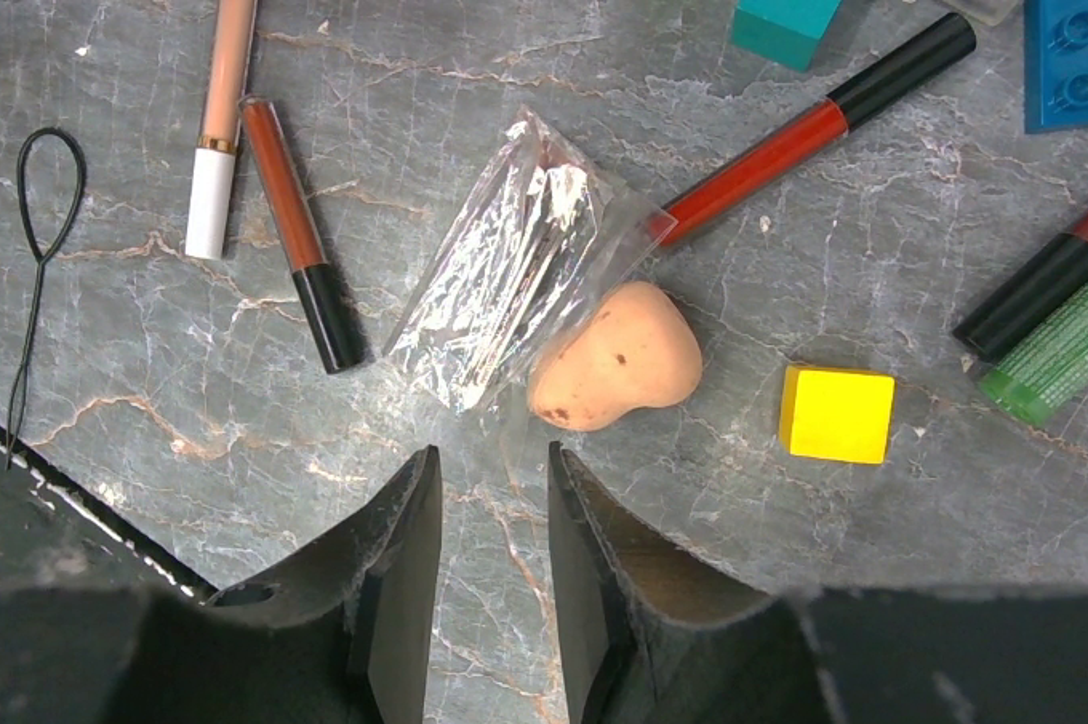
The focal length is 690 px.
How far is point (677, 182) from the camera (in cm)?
22.3
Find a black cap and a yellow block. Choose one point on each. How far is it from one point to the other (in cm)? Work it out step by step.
Black cap: pixel (911, 72), depth ≈ 19.3 cm
Yellow block: pixel (837, 413), depth ≈ 19.4 cm
Offset in the image plane ≈ 9.8 cm
Depth offset = 19.4 − 19.3 = 0.1 cm
Straight-line distance = √(offset in the image plane² + depth offset²) = √(9.8² + 0.1²) = 9.8 cm
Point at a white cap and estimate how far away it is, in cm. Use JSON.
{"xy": [210, 203], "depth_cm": 25.3}
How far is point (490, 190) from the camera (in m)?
0.232
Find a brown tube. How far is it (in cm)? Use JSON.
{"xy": [303, 232], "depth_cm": 24.5}
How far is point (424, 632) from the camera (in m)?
0.123
